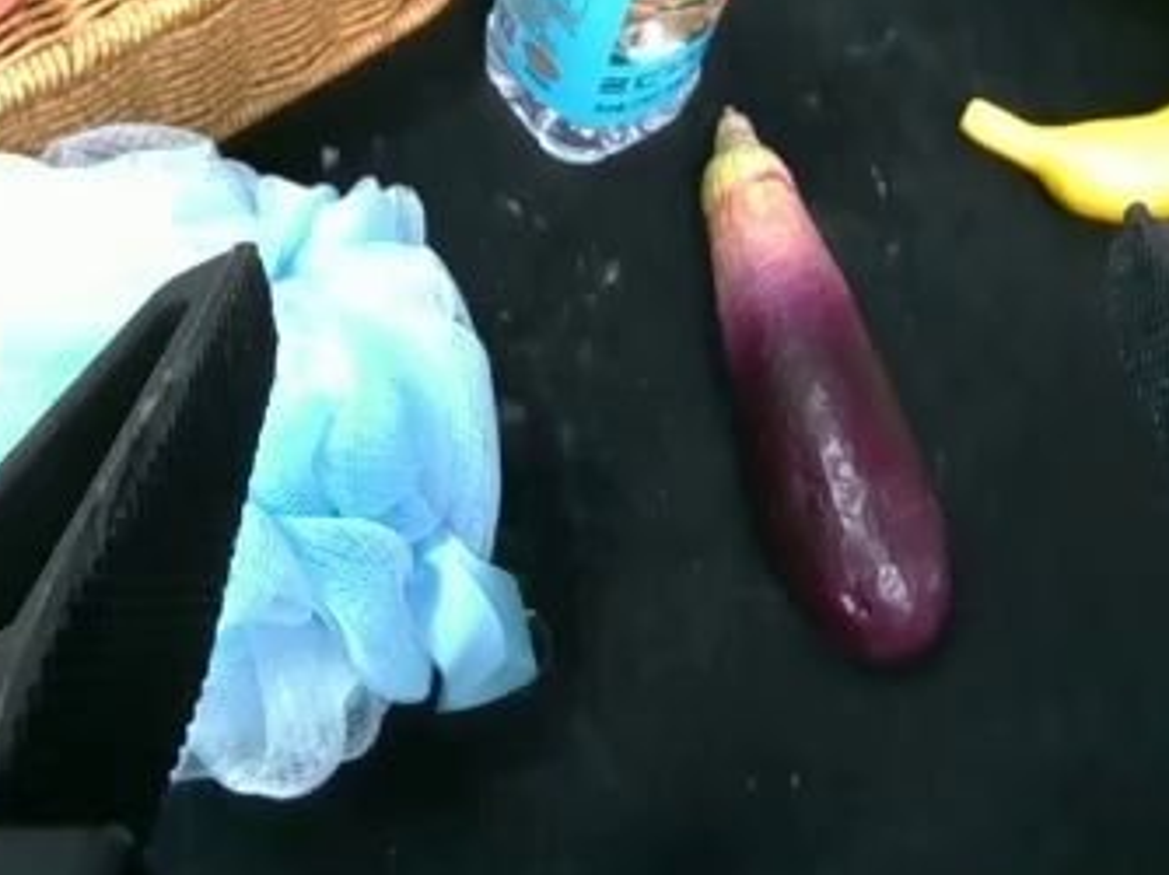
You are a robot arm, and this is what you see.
If I tell you to grab whichever is farther right in the image, which do you take, the eggplant or the banana?
the banana
If the image is covered over from the bottom upward, is the eggplant hidden before the banana?
yes
Turned a quarter turn counterclockwise, would the banana sit above the eggplant in the picture?
yes
Ranking the objects by how close they appear to the image's bottom edge, closest first, does the eggplant rank above the banana?
yes
